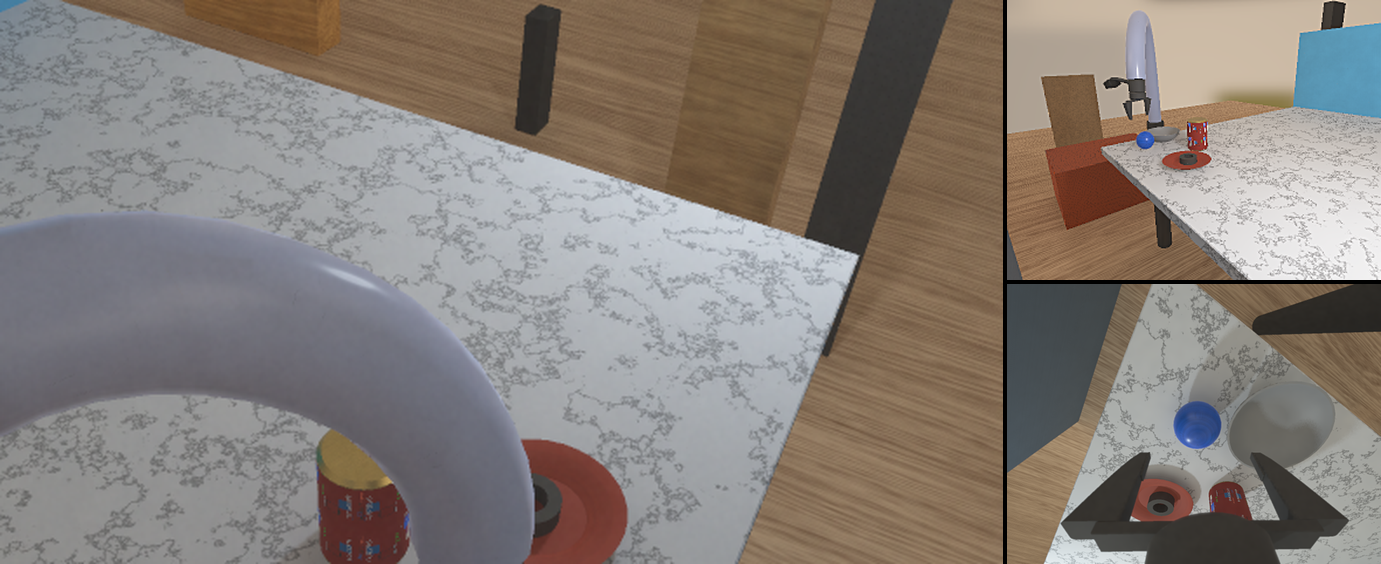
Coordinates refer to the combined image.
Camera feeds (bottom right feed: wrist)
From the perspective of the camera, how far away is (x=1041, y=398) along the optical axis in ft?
2.109

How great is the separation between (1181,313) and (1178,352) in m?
0.043

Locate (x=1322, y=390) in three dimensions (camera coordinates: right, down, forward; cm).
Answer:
(15.5, -4.1, 19.0)

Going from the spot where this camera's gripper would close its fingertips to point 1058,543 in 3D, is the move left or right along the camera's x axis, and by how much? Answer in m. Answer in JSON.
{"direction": "left", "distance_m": 0.392}

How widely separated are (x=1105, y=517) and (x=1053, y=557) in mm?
678

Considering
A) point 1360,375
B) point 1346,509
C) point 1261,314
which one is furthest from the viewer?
point 1360,375

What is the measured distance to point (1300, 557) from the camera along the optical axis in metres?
0.482

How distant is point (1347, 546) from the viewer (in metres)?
0.450

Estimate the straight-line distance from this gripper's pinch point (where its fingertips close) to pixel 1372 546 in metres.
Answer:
0.674

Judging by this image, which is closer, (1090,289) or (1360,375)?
(1090,289)

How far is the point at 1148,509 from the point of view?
13.08 inches

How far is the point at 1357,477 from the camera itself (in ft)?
1.038

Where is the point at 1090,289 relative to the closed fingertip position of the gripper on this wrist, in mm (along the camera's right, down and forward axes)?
(-389, -527, 444)

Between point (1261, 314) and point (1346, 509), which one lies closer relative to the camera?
point (1346, 509)

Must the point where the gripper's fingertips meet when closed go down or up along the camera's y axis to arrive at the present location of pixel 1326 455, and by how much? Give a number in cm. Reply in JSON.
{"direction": "down", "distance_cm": 3.1}

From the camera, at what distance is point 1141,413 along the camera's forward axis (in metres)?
0.250

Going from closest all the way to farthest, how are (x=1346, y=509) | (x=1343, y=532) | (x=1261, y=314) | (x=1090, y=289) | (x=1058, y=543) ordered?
(x=1346, y=509)
(x=1343, y=532)
(x=1058, y=543)
(x=1090, y=289)
(x=1261, y=314)

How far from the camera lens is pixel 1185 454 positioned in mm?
290

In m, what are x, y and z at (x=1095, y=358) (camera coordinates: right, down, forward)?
(-0.548, -0.363, 0.878)

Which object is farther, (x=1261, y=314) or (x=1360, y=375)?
(x=1360, y=375)

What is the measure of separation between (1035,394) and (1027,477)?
1.292 m

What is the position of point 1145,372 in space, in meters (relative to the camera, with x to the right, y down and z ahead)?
(-0.068, -0.073, 0.219)

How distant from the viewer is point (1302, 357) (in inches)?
35.30

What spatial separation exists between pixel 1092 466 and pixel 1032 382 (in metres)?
0.509

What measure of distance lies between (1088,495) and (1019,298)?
1.665ft

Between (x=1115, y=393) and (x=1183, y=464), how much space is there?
0.171 meters

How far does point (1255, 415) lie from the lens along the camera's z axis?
0.246m
